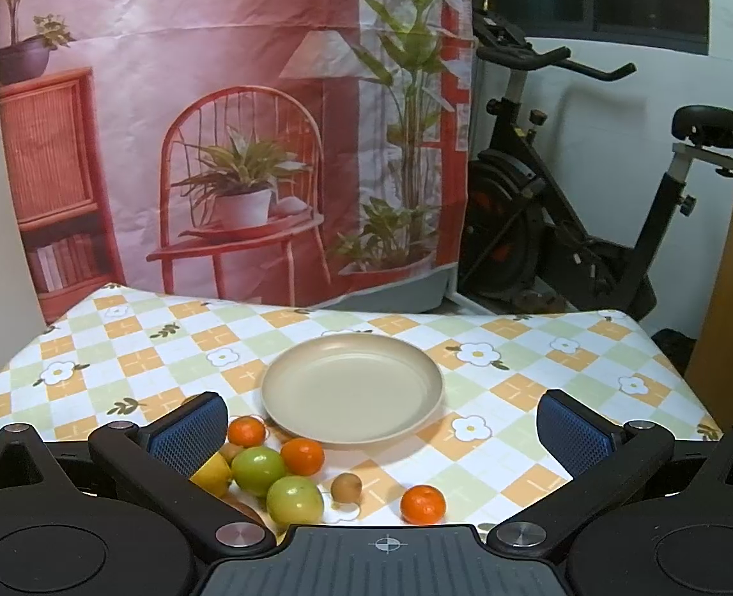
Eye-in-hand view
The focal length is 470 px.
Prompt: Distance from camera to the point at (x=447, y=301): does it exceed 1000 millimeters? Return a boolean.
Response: True

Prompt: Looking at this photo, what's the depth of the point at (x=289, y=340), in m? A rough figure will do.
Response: Roughly 0.64 meters.

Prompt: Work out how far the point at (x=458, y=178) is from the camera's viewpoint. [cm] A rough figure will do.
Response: Roughly 144 centimeters.

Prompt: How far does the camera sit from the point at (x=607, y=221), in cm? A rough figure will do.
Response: Roughly 145 centimeters.

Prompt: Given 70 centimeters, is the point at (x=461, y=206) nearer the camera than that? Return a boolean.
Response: False

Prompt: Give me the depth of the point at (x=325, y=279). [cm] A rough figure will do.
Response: Roughly 131 centimeters.

